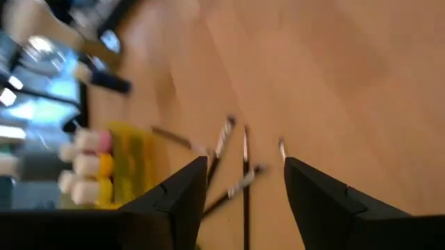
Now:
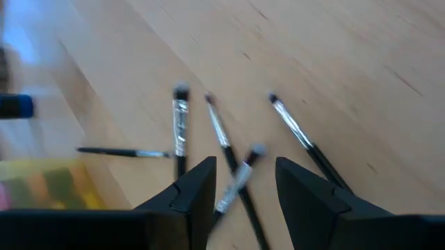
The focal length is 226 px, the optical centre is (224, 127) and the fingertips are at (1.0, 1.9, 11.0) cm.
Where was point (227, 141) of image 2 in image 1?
[247, 157]
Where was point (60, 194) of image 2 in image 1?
[134, 154]
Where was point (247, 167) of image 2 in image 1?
[253, 173]
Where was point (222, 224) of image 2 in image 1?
[224, 206]
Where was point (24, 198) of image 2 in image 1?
[117, 147]
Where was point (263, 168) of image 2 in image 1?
[261, 178]
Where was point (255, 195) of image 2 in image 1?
[252, 196]
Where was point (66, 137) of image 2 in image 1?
[145, 117]
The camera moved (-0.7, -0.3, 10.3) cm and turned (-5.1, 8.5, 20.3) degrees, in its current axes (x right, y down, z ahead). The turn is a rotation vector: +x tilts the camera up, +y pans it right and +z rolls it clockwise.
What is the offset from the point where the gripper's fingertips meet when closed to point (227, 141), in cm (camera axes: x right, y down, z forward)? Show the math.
Match in image 1: (247, 157)
Lens distortion: small
With the camera's turn undone = (247, 157) rotated by (5.1, -8.5, -20.3) degrees = (219, 133)
Shift in x = 219 - 227 = -8 px, too small to triangulate
Depth by eye ≈ 15.1 cm
Right of the camera = (x - centre x) · depth / focal length = (227 - 224) · 15.1 / 226 = 0.2 cm
Down from the camera = (y - centre y) · depth / focal length = (141 - 127) · 15.1 / 226 = 0.9 cm
Offset = (right, down, depth) - fingertips = (0.2, 0.9, 15.1) - (1.0, 1.9, 11.0) = (-0.8, -1.0, 4.1) cm
Between the fingers? no
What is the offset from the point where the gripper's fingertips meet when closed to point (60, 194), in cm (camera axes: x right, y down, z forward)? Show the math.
Match in image 1: (134, 154)
Lens distortion: small
With the camera's turn undone = (134, 154) rotated by (5.1, -8.5, -20.3) degrees = (107, 173)
Shift in x = 107 - 60 = 47 px
Pixels from centre = 107 - 224 = -117 px
Depth = (focal length · move right - pixels from centre · move ahead) / shift = (226 · (-0.7) - (-117) · 10.3) / 47 = (-158.2 - (-1205.1)) / 47 = 1046.9 / 47 = 22.3 cm
Right of the camera ≈ -16.4 cm
Down from the camera ≈ 6.8 cm
Offset = (right, down, depth) - fingertips = (-16.4, 6.8, 22.3) - (1.0, 1.9, 11.0) = (-17.4, 4.9, 11.3) cm
Between the fingers? no
